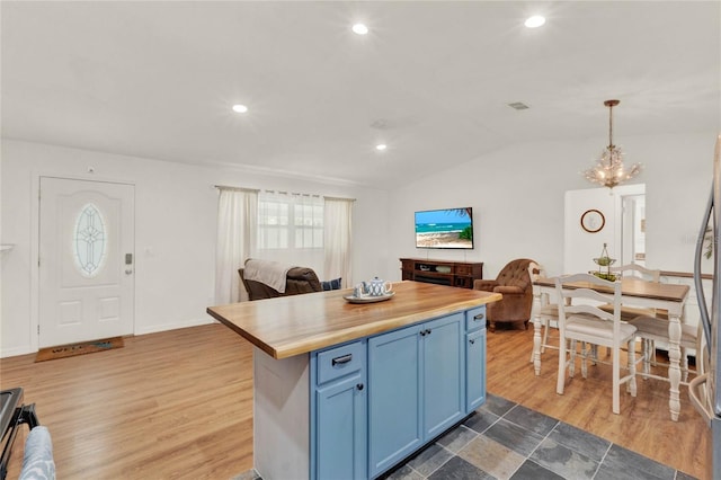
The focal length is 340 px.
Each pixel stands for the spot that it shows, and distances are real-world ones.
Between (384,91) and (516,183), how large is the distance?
3.04m

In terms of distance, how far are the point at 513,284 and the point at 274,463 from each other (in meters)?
4.15

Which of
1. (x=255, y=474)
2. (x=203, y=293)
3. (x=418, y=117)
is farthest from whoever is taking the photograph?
(x=203, y=293)

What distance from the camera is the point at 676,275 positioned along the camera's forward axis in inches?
138

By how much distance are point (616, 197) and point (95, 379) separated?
21.2 feet

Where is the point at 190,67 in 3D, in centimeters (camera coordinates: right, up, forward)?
(-126, 129, 254)

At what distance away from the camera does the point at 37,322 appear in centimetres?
380

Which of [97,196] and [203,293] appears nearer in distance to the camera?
[97,196]

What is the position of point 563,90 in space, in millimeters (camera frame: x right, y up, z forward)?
(1781, 1307, 2992)

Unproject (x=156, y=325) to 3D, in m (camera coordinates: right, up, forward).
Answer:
(-2.71, -1.13, 4.53)

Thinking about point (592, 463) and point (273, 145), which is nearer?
point (592, 463)

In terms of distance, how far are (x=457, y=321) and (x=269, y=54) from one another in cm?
226

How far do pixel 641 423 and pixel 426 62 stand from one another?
2.98 meters

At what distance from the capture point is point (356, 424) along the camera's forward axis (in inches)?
62.7

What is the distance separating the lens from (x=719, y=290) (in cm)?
78

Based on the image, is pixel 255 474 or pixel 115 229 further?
pixel 115 229

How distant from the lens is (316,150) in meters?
4.64

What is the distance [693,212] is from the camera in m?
3.76

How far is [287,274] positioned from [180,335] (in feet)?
6.21

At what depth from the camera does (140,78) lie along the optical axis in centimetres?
262

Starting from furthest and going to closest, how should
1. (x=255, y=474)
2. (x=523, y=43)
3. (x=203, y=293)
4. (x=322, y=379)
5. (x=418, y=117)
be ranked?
(x=203, y=293) → (x=418, y=117) → (x=523, y=43) → (x=255, y=474) → (x=322, y=379)

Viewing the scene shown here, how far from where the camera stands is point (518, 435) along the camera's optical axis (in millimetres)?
2193

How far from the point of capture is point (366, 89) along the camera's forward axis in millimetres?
3068
